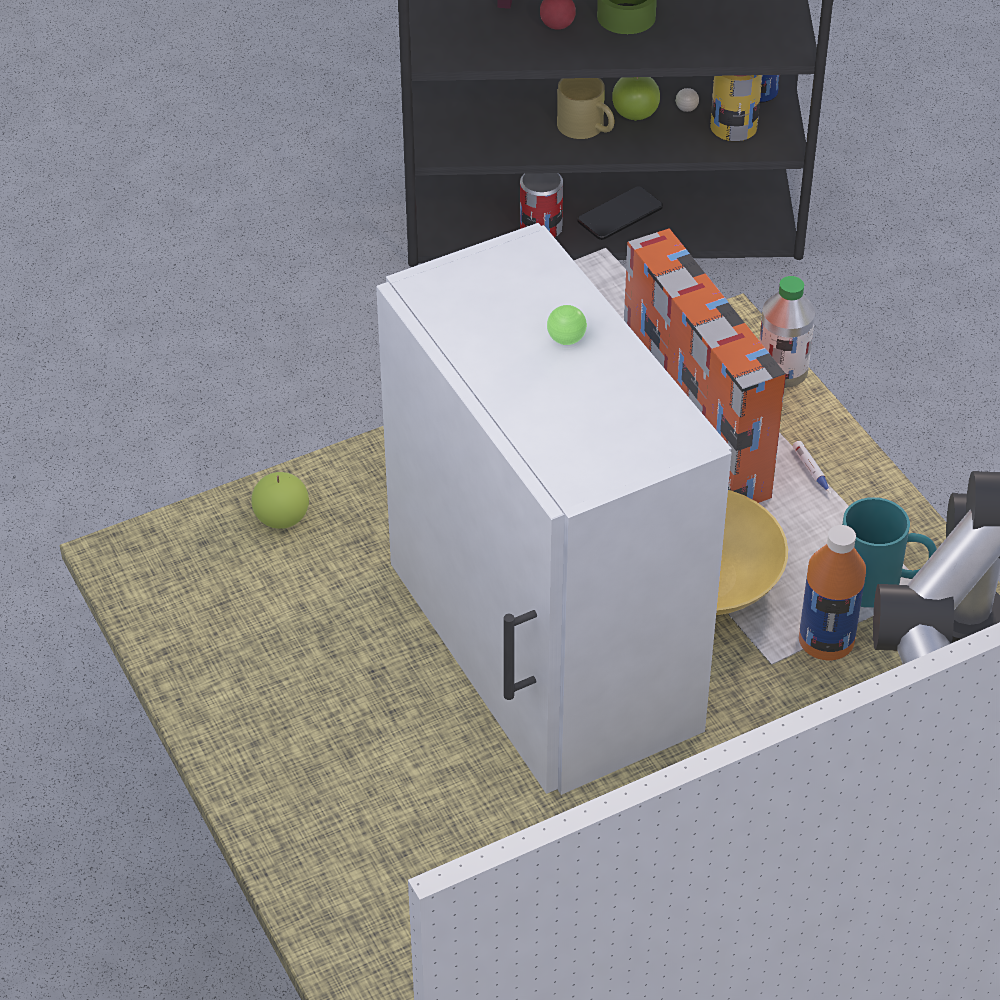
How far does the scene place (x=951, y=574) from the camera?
8.196 ft

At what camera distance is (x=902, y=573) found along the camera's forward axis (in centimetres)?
281.0

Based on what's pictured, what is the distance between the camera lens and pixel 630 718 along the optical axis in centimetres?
260.2

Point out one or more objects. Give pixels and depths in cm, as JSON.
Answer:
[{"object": "bottle", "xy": [832, 597], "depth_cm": 268.2}]

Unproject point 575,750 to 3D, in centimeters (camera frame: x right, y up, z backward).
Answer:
(8.0, -26.5, -259.1)

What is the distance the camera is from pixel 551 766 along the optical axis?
2.602 metres

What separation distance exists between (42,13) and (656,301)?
225.2cm

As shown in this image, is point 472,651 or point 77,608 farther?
point 77,608

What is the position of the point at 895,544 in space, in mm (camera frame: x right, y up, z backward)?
(443, -50, -2741)

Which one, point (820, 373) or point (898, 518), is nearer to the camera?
point (898, 518)

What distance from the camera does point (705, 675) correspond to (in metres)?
2.618

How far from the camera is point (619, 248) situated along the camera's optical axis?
167.58 inches

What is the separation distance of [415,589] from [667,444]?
1.706ft

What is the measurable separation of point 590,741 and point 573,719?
5.5 cm

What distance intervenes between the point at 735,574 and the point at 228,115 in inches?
79.94

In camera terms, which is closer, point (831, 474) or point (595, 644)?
point (595, 644)

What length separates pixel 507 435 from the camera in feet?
7.846

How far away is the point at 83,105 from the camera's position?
4562 mm
